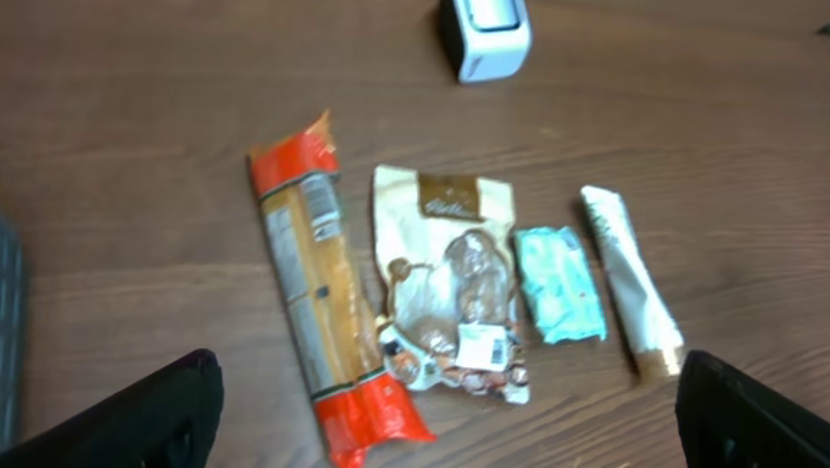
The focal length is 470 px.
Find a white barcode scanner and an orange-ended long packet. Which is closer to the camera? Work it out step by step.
White barcode scanner: at (484, 20), depth ≈ 53.4 cm
Orange-ended long packet: at (361, 403), depth ≈ 35.1 cm
Compare the depths: 35.1 < 53.4
Closer: orange-ended long packet
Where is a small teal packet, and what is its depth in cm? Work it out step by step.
Position in the image: (560, 288)
Edge pixels: (542, 228), (573, 338)
Size in the image = sqrt((573 - 542)^2 + (338 - 228)^2) = 114 px
Real size ≈ 11.5 cm
Distance from the camera = focal length * real size / size in the image = 470 * 11.5 / 114 = 47.4 cm
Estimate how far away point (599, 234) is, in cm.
51.2
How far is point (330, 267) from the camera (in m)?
0.386
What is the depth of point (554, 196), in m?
0.549
